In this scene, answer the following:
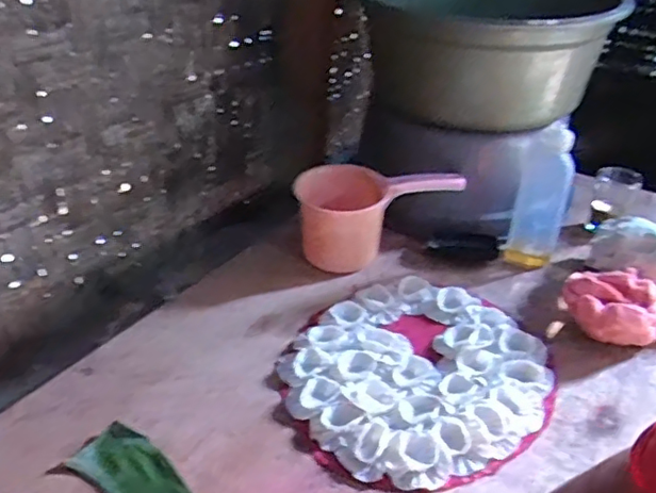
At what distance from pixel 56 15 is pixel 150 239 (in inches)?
15.25

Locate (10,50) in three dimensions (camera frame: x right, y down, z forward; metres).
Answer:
(-0.382, -0.235, 0.770)

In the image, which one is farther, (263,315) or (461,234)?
(461,234)

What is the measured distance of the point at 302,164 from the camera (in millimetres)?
1328

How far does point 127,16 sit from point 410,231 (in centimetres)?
52.6

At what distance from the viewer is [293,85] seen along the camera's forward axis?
1246 millimetres

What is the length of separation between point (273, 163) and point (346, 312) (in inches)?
18.82

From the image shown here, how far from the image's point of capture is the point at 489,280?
38.74 inches

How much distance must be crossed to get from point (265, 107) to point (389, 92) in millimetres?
274

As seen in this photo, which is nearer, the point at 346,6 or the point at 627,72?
the point at 346,6

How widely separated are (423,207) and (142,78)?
1.562ft

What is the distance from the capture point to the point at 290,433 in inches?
27.57

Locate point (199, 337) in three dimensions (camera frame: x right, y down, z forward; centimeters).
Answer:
(-17.0, 12.0, 83.9)

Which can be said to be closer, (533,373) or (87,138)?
(533,373)

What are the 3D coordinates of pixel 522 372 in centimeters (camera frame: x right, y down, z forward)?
(23.9, 15.4, 78.1)

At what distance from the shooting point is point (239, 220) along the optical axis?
122.8 centimetres

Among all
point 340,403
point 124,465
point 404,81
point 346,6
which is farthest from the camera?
point 346,6

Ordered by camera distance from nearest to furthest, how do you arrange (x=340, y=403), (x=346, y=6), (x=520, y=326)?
1. (x=340, y=403)
2. (x=520, y=326)
3. (x=346, y=6)

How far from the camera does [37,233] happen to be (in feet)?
2.924

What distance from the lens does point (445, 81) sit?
96.4cm

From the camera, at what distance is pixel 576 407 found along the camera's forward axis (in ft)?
2.461

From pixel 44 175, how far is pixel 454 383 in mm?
607

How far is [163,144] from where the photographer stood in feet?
3.397
